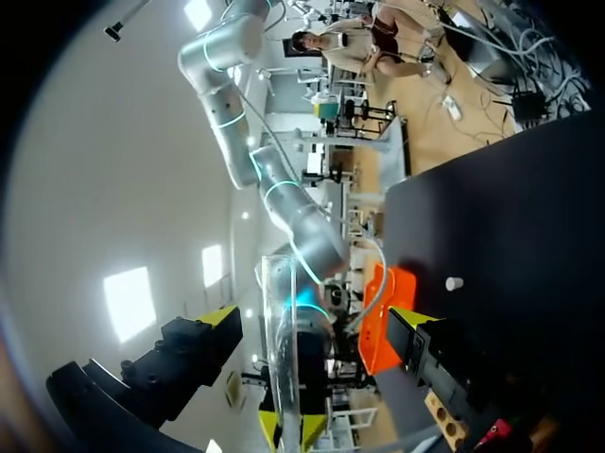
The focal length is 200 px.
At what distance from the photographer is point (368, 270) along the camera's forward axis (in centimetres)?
340.2

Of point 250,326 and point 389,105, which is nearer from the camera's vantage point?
point 389,105

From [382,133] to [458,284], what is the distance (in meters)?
2.854

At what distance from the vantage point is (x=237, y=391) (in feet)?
10.535

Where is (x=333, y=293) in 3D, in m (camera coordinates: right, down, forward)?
(0.273, 0.762, 2.574)

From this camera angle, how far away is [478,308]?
209 mm

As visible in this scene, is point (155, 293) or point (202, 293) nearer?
point (155, 293)

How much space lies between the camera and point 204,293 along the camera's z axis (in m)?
2.697

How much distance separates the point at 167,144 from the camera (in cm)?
166.5

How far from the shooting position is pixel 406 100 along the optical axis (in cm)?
169.7

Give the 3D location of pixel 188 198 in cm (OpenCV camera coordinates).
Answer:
(-166.1, -50.8, 229.3)

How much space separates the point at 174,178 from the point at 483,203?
104.08 inches

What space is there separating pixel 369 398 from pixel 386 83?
4.964 m

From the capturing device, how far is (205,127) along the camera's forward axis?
7.968 ft

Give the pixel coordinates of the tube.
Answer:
(284,349)

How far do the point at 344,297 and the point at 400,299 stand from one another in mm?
2267

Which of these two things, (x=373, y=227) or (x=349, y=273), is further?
(x=349, y=273)

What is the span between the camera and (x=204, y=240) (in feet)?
9.160
